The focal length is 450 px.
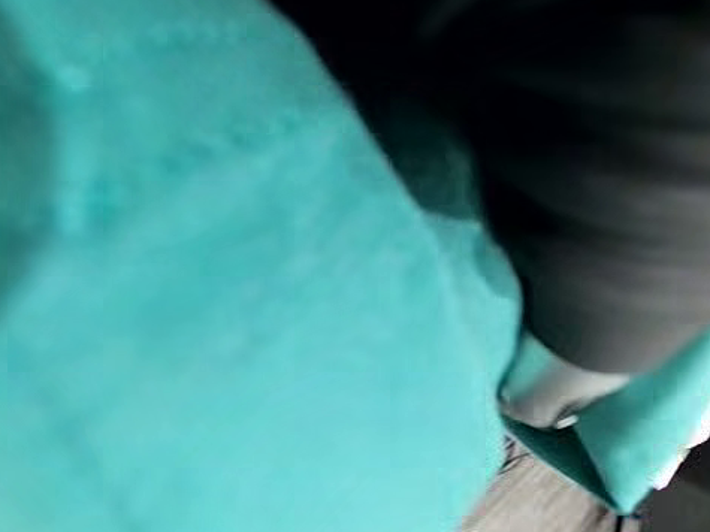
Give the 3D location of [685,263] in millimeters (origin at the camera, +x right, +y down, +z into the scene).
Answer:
(56, 0, 71)

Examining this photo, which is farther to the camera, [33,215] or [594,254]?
[594,254]

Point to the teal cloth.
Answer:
(183, 311)

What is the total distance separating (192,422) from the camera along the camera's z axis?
0.189ft

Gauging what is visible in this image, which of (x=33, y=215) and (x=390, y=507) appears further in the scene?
(x=390, y=507)

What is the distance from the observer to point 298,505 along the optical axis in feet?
0.214

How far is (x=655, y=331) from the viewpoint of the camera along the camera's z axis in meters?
0.080

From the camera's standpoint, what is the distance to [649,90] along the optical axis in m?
0.057

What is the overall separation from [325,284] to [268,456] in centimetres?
2.4

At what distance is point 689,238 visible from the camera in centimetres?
6.8

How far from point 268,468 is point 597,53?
0.071 m

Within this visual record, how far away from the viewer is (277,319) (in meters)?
0.060

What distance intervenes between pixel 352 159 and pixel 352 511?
53 millimetres

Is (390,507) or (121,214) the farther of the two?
(390,507)

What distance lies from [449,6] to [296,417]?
0.063 metres

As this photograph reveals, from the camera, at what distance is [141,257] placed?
2.07 inches

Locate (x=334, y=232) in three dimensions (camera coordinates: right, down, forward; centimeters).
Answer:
(-0.3, -0.5, 6.2)

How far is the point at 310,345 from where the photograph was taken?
0.063m
